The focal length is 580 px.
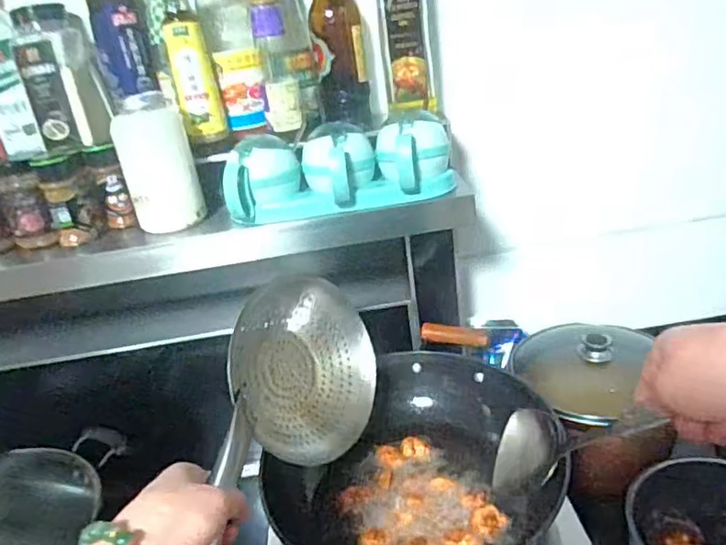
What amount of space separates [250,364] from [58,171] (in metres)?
0.312

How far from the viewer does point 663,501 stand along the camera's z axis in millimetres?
770

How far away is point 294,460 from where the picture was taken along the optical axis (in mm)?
618

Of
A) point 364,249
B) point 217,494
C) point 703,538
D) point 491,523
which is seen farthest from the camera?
point 364,249

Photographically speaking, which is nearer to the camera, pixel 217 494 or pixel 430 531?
pixel 217 494

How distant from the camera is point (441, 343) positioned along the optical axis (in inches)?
31.78

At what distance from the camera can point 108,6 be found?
711 millimetres

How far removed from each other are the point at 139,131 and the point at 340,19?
11.13 inches

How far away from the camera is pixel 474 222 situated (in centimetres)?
83.0

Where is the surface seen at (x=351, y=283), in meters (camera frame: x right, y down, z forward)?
(-0.019, 0.019, 0.942)

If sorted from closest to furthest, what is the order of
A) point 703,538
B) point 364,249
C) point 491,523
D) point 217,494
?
point 217,494, point 491,523, point 703,538, point 364,249

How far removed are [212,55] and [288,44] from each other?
97 mm

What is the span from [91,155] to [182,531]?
0.489 meters

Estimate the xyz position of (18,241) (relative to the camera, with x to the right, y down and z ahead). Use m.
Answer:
(-0.408, -0.036, 0.696)

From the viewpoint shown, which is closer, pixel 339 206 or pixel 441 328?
pixel 339 206

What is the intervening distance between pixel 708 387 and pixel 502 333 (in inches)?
26.47

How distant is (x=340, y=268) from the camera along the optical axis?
932 millimetres

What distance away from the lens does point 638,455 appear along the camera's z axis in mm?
735

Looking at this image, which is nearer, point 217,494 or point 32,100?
point 217,494

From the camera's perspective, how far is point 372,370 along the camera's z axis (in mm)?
729

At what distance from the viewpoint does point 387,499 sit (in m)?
0.688

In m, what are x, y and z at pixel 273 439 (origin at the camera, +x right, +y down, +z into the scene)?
(-0.096, 0.177, 0.620)

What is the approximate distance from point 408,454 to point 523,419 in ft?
0.530
